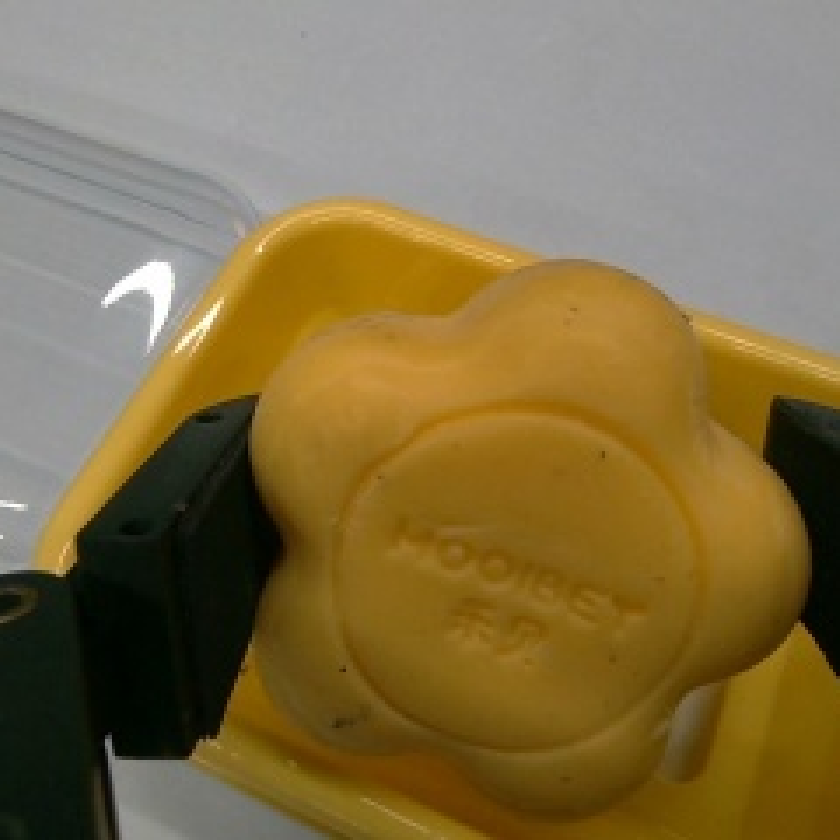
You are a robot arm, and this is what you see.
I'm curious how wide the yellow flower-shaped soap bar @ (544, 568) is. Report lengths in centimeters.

Something like 5.5 centimeters.

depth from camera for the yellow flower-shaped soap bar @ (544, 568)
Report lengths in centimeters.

The camera is 7.2 centimeters from the yellow flower-shaped soap bar @ (544, 568).

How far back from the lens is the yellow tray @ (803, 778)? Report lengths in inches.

The yellow tray @ (803, 778) sits about 4.5 inches away.

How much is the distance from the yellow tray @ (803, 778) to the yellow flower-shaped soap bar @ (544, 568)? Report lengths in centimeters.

approx 7.4 centimeters

